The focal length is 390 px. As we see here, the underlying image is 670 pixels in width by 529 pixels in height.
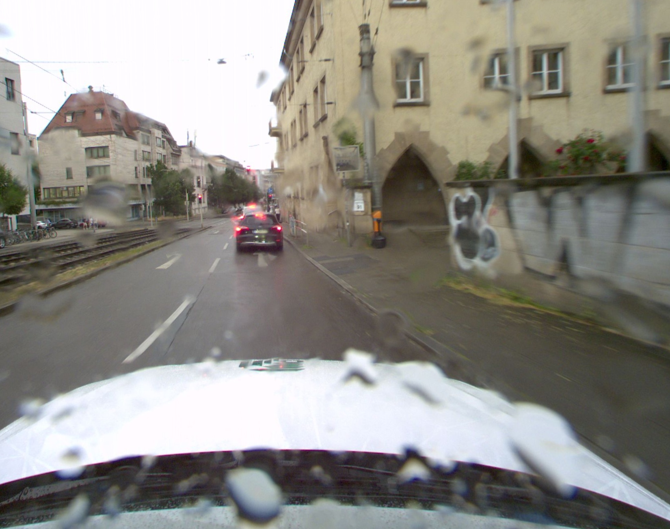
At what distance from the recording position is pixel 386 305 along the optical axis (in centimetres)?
642

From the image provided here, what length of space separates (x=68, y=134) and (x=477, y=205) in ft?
237

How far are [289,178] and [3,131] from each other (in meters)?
30.6

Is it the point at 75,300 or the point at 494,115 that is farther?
the point at 494,115

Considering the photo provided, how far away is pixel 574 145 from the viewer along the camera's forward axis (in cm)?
1664

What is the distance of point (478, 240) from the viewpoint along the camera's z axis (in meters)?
6.97

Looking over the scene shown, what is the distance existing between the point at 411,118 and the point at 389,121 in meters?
0.93

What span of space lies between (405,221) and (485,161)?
4.64 meters

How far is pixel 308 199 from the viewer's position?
23.8m

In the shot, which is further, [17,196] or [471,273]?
[17,196]

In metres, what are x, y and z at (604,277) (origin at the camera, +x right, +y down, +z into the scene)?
(2.80, 0.09, 4.84)

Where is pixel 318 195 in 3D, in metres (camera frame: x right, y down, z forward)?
(-0.99, -3.75, 21.41)

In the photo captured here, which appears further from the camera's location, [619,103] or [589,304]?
[619,103]

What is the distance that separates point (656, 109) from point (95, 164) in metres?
66.9

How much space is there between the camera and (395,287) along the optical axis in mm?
7887

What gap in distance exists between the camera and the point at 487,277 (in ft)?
22.5

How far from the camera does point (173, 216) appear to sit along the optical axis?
73.9m

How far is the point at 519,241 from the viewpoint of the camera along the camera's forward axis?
6049 millimetres

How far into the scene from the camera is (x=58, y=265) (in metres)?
12.4

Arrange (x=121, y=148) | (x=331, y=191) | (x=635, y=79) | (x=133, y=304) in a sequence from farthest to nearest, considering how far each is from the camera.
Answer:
(x=121, y=148) → (x=331, y=191) → (x=133, y=304) → (x=635, y=79)

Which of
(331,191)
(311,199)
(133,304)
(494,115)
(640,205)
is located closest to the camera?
(640,205)

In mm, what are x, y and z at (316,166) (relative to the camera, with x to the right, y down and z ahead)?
(-1063, -5229, 21057)

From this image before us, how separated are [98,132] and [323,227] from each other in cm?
5650
